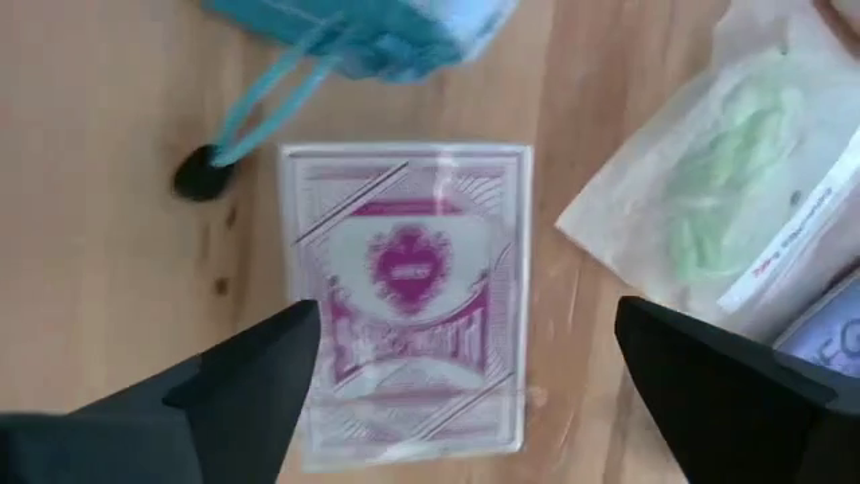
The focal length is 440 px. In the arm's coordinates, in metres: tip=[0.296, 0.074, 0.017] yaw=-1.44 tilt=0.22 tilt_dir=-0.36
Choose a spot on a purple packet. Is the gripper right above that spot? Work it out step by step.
Purple packet: pixel (823, 338)
Going straight down, the gripper lands at: (454, 287)
Offset right in the picture ≈ 0.129 m
Offset up in the picture ≈ -0.021 m
Picture right, in the arm's axes = (cos(yaw), sin(yaw)) = (cos(-1.44), sin(-1.44)) = (0.130, -0.991)
Picture up, in the arm's axes = (-sin(yaw), cos(yaw)) = (0.991, 0.130)
Move = offset right · picture right + offset up · picture up = 0.129 · (0.130, -0.991) + (-0.021) · (0.991, 0.130) = (-0.004, -0.131) m
Goal = tip + move = (0.296, 0.074) + (-0.004, -0.131) = (0.292, -0.057) m
Length of the move = √((-0.004)² + (-0.131)²) = 0.131 m
Lined up (within 0.02 m)? 0.131 ≥ 0.02, so no
